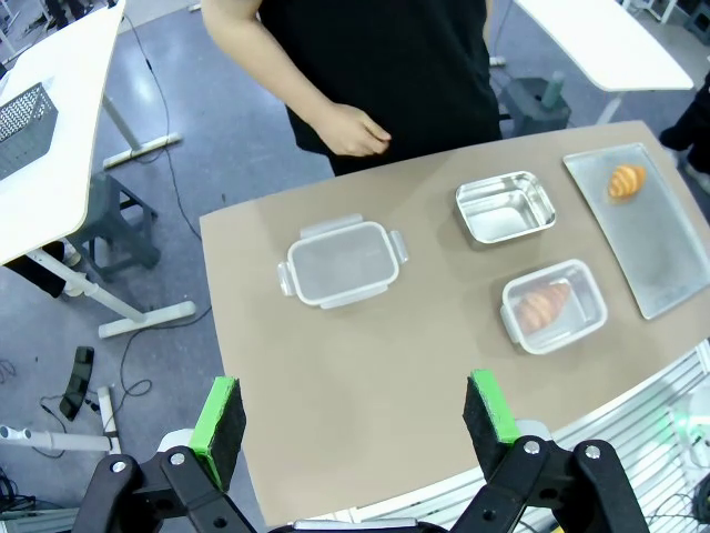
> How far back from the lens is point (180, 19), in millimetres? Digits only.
2465
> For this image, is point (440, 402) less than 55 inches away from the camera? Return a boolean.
true
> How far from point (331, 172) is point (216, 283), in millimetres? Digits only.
1250
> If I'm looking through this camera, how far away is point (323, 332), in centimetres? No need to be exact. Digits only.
68
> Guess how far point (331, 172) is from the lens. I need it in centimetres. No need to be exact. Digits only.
186
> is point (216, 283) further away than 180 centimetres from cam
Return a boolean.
false
